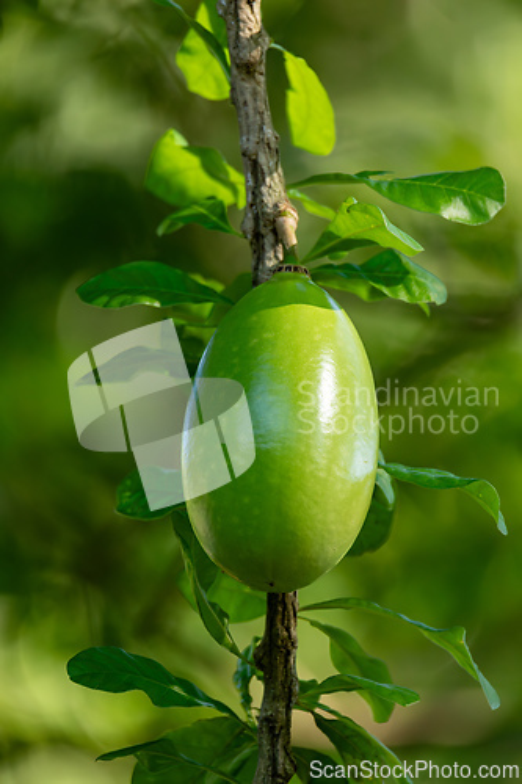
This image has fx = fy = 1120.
In the comparison between the leaf at (433, 192) and the spot at (478, 587), the closer to the camera is the leaf at (433, 192).
The difference in camera distance, the spot at (467, 515) minus the unripe round fruit at (290, 436), is 0.373 m.
Between the spot at (44, 584) and the spot at (171, 449), the one closer to the camera is the spot at (171, 449).
The unripe round fruit at (290, 436) lies at a distance from the leaf at (433, 192) of about 0.168 m.
